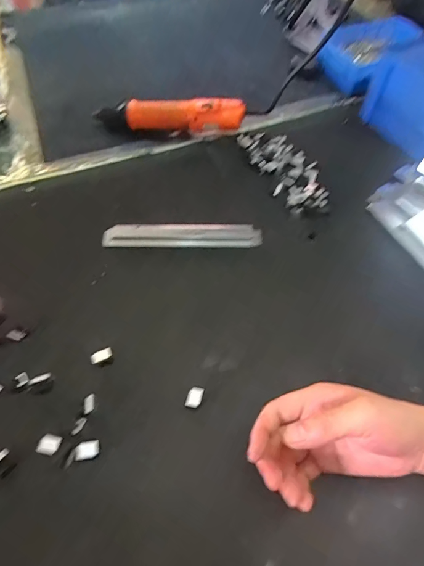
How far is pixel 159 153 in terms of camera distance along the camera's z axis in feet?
1.929

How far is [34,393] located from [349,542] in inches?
12.74

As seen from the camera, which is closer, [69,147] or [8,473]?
[8,473]

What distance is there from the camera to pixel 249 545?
32.6cm

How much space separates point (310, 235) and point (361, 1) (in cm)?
81.6

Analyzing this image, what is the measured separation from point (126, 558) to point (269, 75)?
0.773 m

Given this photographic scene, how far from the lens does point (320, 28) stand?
0.749m

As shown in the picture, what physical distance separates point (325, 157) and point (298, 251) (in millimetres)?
284

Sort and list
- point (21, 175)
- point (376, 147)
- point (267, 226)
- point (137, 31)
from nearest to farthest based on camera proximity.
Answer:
point (267, 226)
point (21, 175)
point (376, 147)
point (137, 31)

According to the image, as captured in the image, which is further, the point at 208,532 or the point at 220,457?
the point at 220,457

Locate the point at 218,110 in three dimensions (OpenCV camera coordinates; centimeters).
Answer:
(1.0, -26.7, 56.6)

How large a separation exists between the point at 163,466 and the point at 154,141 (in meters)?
0.478

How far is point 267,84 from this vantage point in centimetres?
70.3

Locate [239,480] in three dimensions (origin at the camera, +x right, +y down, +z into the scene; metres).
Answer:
(0.027, 0.192, 0.356)

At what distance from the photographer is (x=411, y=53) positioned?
632 mm

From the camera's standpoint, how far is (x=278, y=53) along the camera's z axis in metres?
0.731

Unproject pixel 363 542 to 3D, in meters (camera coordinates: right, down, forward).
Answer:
(0.132, 0.226, 0.319)

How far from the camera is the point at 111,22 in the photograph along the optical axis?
79.9cm

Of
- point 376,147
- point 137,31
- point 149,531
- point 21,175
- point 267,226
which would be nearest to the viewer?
point 149,531

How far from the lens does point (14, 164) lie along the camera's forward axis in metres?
0.565

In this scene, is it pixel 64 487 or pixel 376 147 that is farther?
pixel 376 147

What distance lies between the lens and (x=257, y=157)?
566 millimetres

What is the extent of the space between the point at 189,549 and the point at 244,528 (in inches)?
2.05
